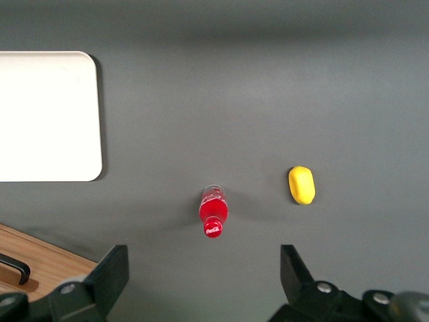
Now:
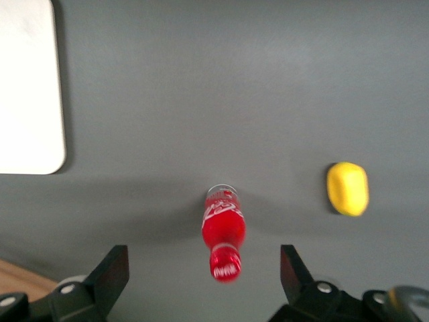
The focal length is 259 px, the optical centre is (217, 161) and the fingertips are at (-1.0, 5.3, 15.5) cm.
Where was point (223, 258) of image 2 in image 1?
[211, 223]
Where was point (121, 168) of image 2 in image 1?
[142, 175]
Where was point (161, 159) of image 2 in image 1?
[170, 168]
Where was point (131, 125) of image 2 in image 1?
[148, 145]
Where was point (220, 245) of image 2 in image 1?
[210, 216]
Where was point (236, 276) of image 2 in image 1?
[219, 233]
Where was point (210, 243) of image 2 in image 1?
[204, 218]
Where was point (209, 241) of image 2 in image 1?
[203, 217]
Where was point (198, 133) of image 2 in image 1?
[196, 149]
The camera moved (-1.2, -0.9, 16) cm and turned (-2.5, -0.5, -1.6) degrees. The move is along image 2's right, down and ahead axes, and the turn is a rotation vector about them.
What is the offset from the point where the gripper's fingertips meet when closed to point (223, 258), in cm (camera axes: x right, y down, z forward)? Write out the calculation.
Match in image 1: (211, 223)
Lens distortion: small
With the camera's turn undone = (211, 223) rotated by (2.5, 0.5, 1.6) degrees = (212, 211)
Disparity in y = 211 - 258 = -47 px
Pixels from centre = 211 - 161 = 50 px
Depth = (focal length * move down - pixels from centre * move ahead) / disparity = (259 * (-0.9) - 50 * 16) / (-47) = (-233.1 - 800) / (-47) = -1033.1 / (-47) = 22.0 cm
Right of the camera = (x - centre x) * depth / focal length = (223 - 217) * 22.0 / 259 = 0.5 cm
Down from the camera = (y - centre y) * depth / focal length = (258 - 161) * 22.0 / 259 = 8.2 cm
Offset = (right, down, depth) - fingertips = (0.5, 8.2, 22.0) - (-1.0, 5.3, 15.5) = (1.5, 2.9, 6.5) cm
Is that point where the fingertips would close? no
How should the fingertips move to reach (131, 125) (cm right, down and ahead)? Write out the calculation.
Match in image 1: (148, 145)
Lens distortion: small
With the camera's turn undone = (148, 145) rotated by (2.5, 0.5, 1.6) degrees = (151, 132)
Disparity in x = 151 - 131 = 20 px
Pixels from centre = 151 - 217 = -66 px
Depth = (focal length * move right - pixels from centre * move ahead) / disparity = (259 * (-1.2) - (-66) * 16) / 20 = (-310.8 - (-1056)) / 20 = 745.2 / 20 = 37.3 cm
Right of the camera = (x - centre x) * depth / focal length = (131 - 217) * 37.3 / 259 = -12.4 cm
Down from the camera = (y - centre y) * depth / focal length = (125 - 161) * 37.3 / 259 = -5.2 cm
Offset = (right, down, depth) - fingertips = (-12.4, -5.2, 37.3) - (-1.0, 5.3, 15.5) = (-11.4, -10.5, 21.8) cm
Is that point where the fingertips would close? no
